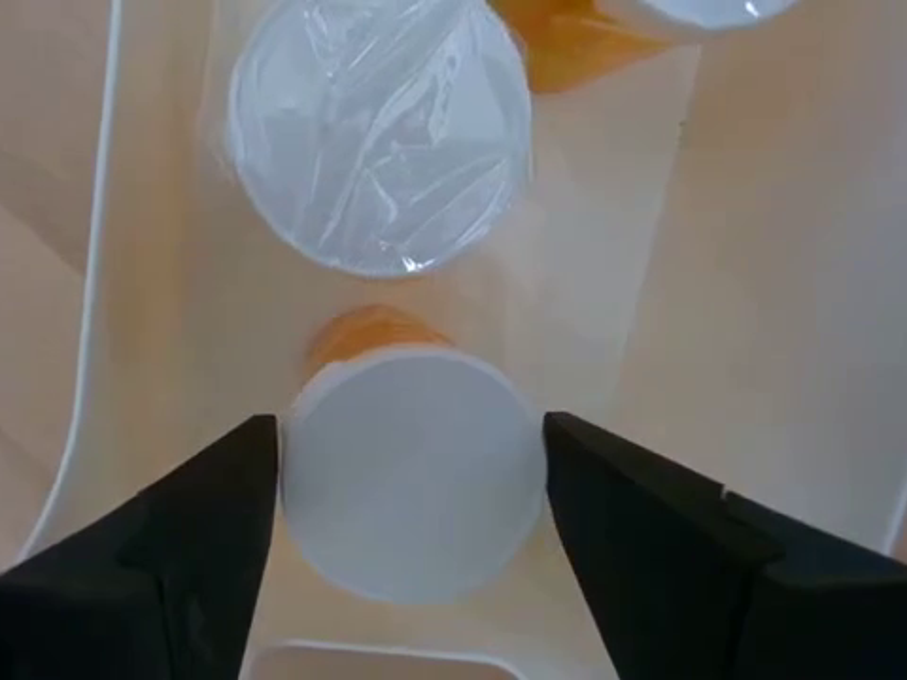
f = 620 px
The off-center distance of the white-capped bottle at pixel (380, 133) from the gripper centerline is 0.3 in left.
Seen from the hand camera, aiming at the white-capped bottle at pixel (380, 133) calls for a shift up.
